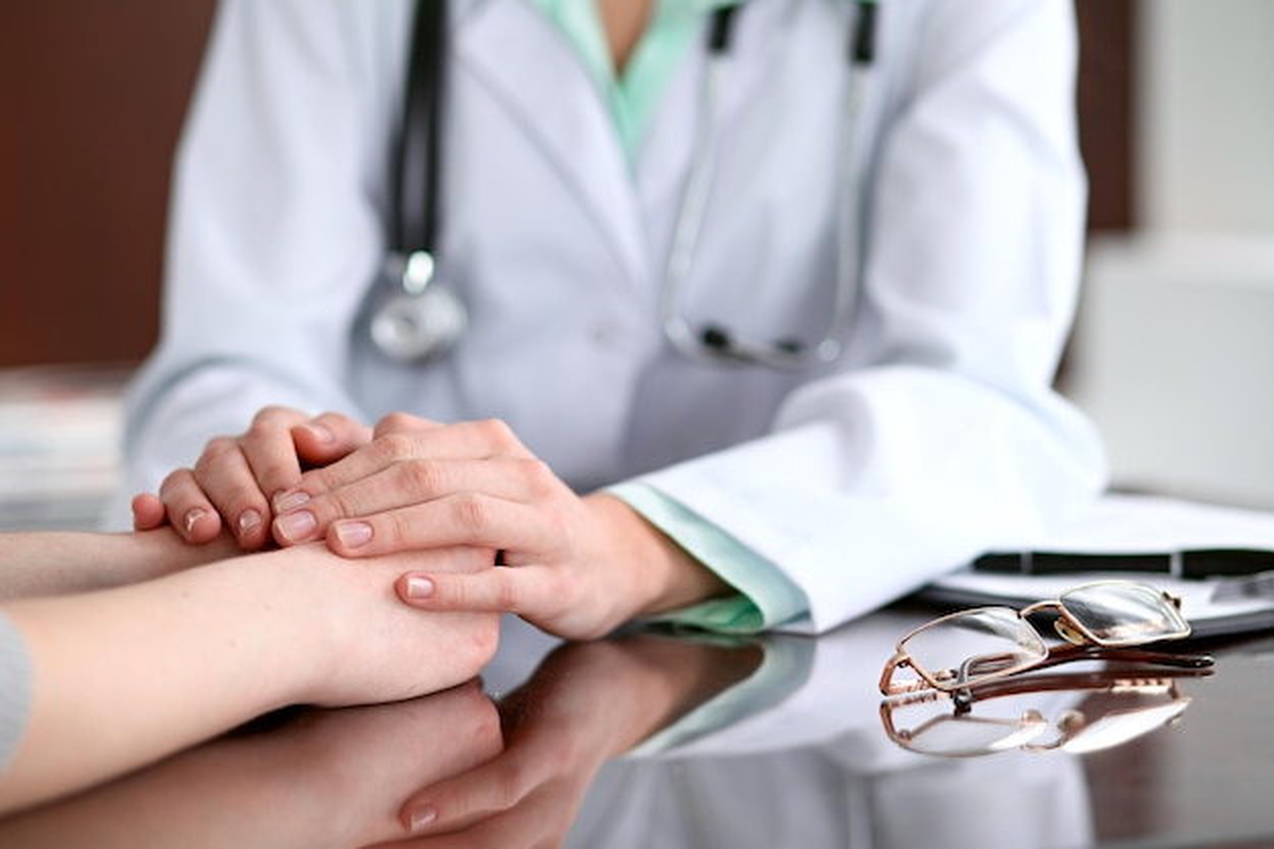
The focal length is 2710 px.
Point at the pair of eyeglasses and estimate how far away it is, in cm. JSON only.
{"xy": [1026, 650], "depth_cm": 102.9}
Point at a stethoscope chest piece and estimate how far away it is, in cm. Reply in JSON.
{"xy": [416, 312], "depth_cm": 149.5}
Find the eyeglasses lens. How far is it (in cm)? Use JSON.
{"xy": [975, 648], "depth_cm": 105.6}
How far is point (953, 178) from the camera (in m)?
1.391
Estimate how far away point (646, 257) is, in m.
1.523
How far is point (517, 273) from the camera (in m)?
1.532
